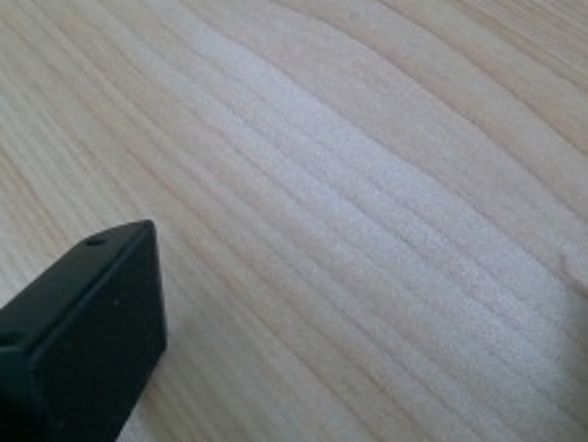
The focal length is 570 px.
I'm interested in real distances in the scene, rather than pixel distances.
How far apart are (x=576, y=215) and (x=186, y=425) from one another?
0.271 feet

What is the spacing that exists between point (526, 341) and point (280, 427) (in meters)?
0.045

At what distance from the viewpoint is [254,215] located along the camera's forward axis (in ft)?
0.372

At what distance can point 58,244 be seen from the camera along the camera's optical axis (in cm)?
11.3

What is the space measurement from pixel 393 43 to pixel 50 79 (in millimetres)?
79

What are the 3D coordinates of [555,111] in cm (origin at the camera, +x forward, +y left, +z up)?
(12.1, -5.8, 2.4)

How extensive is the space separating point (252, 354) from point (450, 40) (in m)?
0.086

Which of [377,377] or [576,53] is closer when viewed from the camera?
[377,377]

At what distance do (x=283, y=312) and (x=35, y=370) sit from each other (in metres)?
0.053

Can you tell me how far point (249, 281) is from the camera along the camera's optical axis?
0.107 metres

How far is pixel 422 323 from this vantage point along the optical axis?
0.101 m

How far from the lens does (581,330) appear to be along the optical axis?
9.8 cm

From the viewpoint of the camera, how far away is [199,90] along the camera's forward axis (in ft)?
0.423

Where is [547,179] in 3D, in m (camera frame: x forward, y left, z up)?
(0.113, -0.052, 0.009)

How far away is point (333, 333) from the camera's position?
0.101 metres

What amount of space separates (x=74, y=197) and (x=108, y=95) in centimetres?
2.6

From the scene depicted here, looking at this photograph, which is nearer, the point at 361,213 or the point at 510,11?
the point at 361,213

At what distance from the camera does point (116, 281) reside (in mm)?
74

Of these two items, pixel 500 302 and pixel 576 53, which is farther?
pixel 576 53

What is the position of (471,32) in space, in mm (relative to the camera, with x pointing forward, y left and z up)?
(133, -43, 45)

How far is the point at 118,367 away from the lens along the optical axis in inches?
2.92
